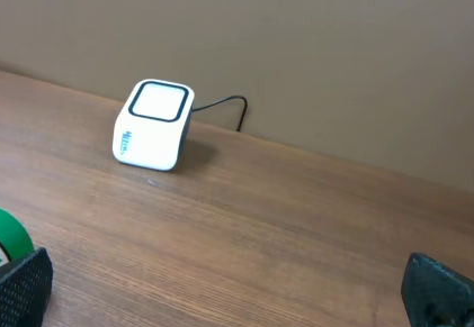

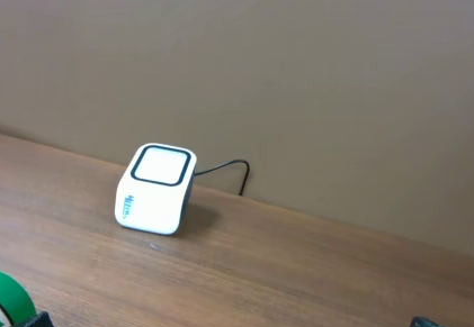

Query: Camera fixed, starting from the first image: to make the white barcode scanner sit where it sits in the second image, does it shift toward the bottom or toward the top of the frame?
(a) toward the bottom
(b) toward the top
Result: a
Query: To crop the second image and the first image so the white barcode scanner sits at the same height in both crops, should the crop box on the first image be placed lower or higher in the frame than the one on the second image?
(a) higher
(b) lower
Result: a
